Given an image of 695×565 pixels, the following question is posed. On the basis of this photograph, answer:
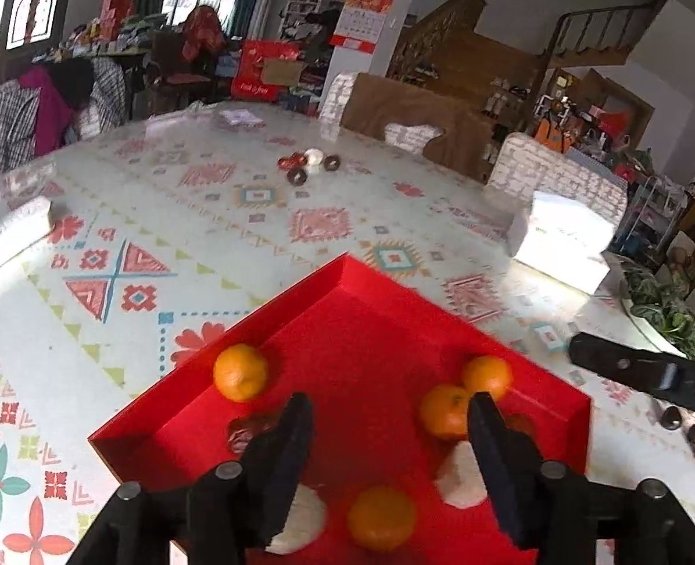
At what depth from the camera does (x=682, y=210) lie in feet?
8.174

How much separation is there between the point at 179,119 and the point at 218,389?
65.6 cm

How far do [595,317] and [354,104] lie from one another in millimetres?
812

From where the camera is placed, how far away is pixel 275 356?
9.14 inches

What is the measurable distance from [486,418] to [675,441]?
355 millimetres

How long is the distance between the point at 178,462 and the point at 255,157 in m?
0.461

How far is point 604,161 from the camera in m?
2.220

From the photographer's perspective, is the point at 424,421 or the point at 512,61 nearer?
the point at 424,421

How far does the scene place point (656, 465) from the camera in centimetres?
20.5

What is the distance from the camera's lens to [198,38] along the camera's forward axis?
253.7 centimetres

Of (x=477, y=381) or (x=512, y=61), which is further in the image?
(x=512, y=61)

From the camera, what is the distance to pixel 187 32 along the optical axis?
97.86 inches

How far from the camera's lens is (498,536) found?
154 mm

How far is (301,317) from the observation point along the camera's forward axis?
0.268 metres

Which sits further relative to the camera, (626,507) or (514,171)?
(514,171)

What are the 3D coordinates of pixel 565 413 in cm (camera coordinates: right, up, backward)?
(17.1, -10.3, -23.1)

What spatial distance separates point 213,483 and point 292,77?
2.845 metres

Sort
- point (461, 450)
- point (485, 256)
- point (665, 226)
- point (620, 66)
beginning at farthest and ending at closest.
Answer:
point (620, 66) → point (665, 226) → point (485, 256) → point (461, 450)

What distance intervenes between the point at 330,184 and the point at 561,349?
0.361 metres

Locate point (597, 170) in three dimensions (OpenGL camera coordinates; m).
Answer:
(1.920, 0.936, -2.212)

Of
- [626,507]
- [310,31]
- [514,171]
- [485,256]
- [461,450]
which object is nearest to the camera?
[626,507]

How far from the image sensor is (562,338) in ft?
1.076

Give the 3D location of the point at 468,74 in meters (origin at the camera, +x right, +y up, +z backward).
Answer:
(1.212, 2.272, -3.218)
